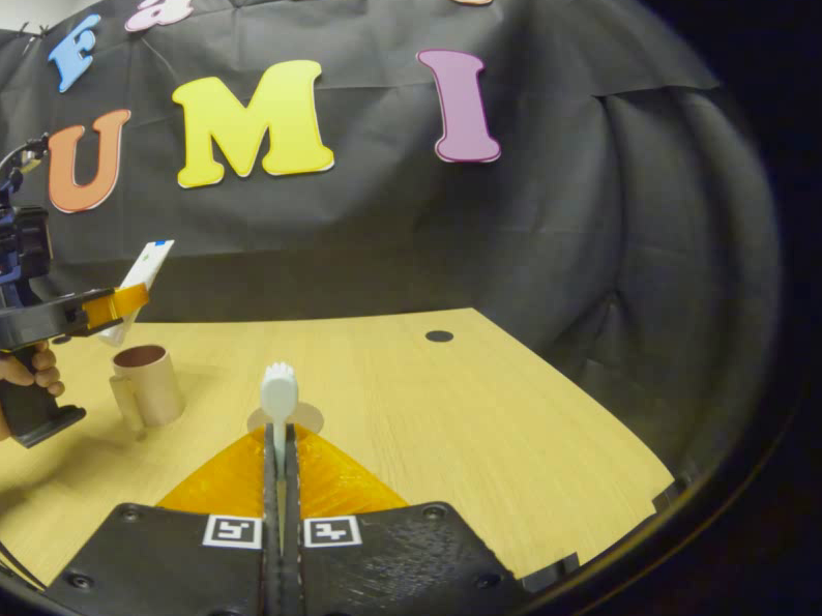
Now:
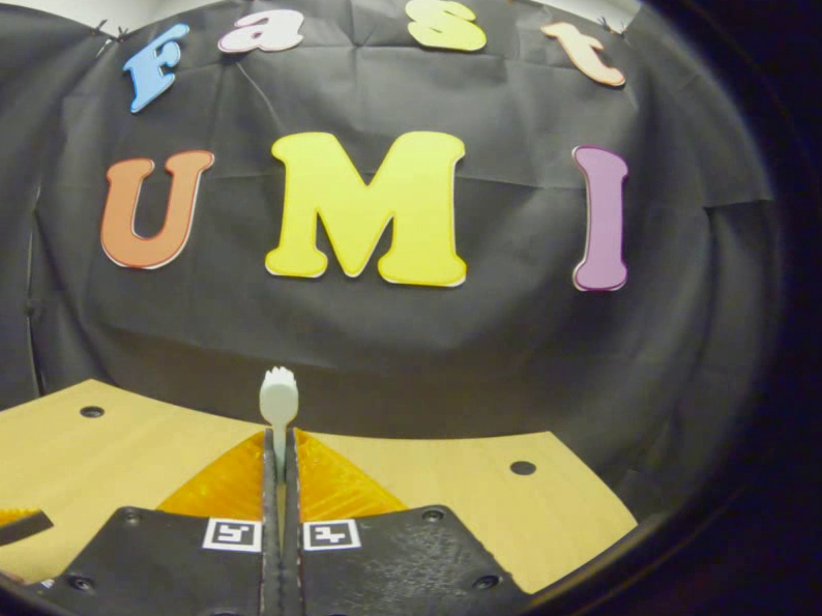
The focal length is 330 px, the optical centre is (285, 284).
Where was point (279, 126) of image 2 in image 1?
[176, 80]
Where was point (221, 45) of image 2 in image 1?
[127, 26]
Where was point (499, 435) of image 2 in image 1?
[418, 310]
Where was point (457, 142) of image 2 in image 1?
[314, 64]
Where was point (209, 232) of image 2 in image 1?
[133, 168]
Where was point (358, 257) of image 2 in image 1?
[246, 160]
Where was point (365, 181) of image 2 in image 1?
[244, 105]
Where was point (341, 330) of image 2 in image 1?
[242, 221]
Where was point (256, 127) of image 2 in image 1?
[160, 84]
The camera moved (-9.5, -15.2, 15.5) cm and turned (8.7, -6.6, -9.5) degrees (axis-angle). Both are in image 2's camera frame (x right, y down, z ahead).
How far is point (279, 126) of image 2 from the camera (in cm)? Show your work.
Match in image 1: (176, 80)
Lens distortion: too large to triangulate
Estimated depth ≈ 64.6 cm
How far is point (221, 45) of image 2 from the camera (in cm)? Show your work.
Match in image 1: (127, 26)
Lens distortion: too large to triangulate
Estimated depth ≈ 70.3 cm
